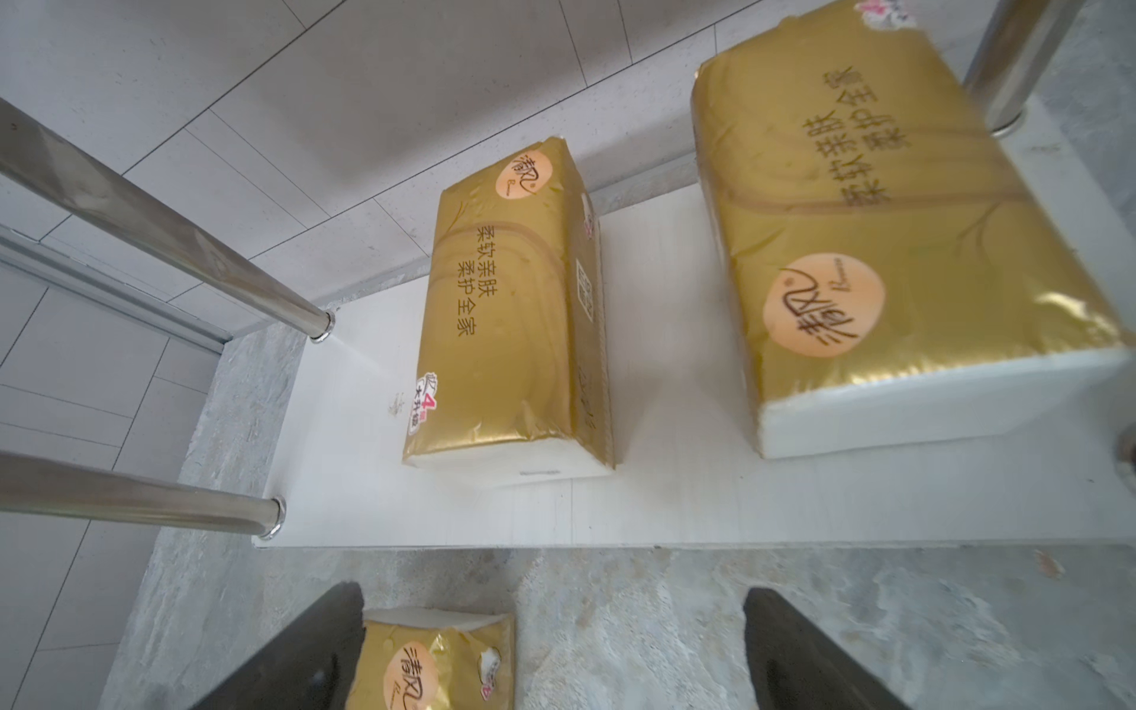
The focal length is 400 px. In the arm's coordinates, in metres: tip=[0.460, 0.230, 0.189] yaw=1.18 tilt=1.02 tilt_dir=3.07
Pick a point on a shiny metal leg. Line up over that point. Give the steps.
Shiny metal leg: pixel (207, 513)
Going straight down, the gripper lands at: (684, 600)
Gap right in the picture ≈ -0.288 m
Gap up in the picture ≈ 0.047 m
Picture right, in the arm's axes = (cos(yaw), sin(yaw)) = (cos(1.18), sin(1.18)) = (0.381, 0.925)
Picture up, in the arm's axes = (-sin(yaw), cos(yaw)) = (-0.925, 0.381)
Move = gap right × picture right + gap up × picture up = -0.288 × (0.381, 0.925) + 0.047 × (-0.925, 0.381) = (-0.153, -0.248) m
Target = tip + move = (0.460, 0.230) + (-0.153, -0.248) = (0.307, -0.018) m
Length of the move = √((-0.153)² + (-0.248)²) = 0.291 m
Lined up already (within 0.02 m)? 0.291 ≥ 0.02, so no
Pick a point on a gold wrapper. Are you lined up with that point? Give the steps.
Gold wrapper: pixel (423, 669)
Going straight down, the gripper lands at: (684, 600)
Gap right in the picture ≈ -0.121 m
Gap up in the picture ≈ -0.030 m
Picture right, in the arm's axes = (cos(yaw), sin(yaw)) = (cos(1.18), sin(1.18)) = (0.381, 0.925)
Picture up, in the arm's axes = (-sin(yaw), cos(yaw)) = (-0.925, 0.381)
Move = gap right × picture right + gap up × picture up = -0.121 × (0.381, 0.925) + (-0.030) × (-0.925, 0.381) = (-0.018, -0.123) m
Target = tip + move = (0.460, 0.230) + (-0.018, -0.123) = (0.442, 0.107) m
Length of the move = √((-0.018)² + (-0.123)²) = 0.124 m
Lined up (within 0.02 m)? 0.124 ≥ 0.02, so no
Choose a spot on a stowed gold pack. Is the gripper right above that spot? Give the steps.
Stowed gold pack: pixel (510, 418)
Going straight down, the gripper lands at: (684, 600)
Gap right in the picture ≈ -0.035 m
Gap up in the picture ≈ 0.061 m
Picture right, in the arm's axes = (cos(yaw), sin(yaw)) = (cos(1.18), sin(1.18)) = (0.381, 0.925)
Picture up, in the arm's axes = (-sin(yaw), cos(yaw)) = (-0.925, 0.381)
Move = gap right × picture right + gap up × picture up = -0.035 × (0.381, 0.925) + 0.061 × (-0.925, 0.381) = (-0.070, -0.009) m
Target = tip + move = (0.460, 0.230) + (-0.070, -0.009) = (0.390, 0.221) m
Length of the move = √((-0.070)² + (-0.009)²) = 0.071 m
Lined up (within 0.02 m)? 0.071 ≥ 0.02, so no
